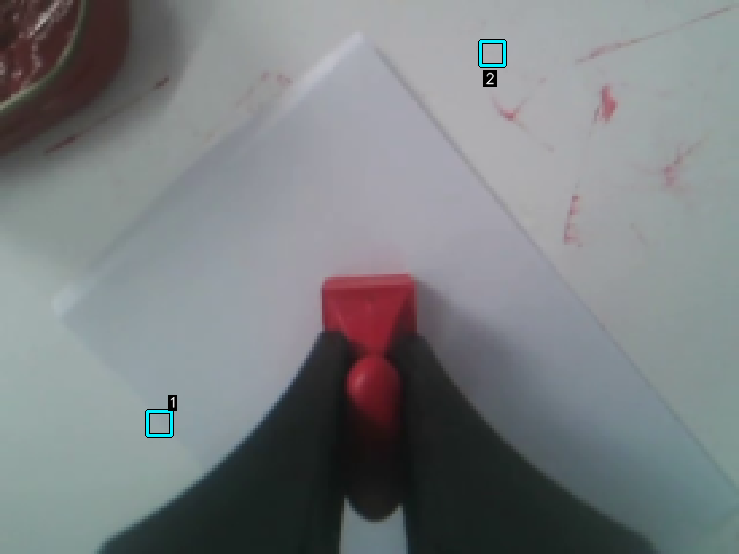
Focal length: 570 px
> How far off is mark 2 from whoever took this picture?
136 millimetres.
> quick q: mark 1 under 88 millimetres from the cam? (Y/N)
N.
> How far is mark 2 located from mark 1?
124 millimetres.
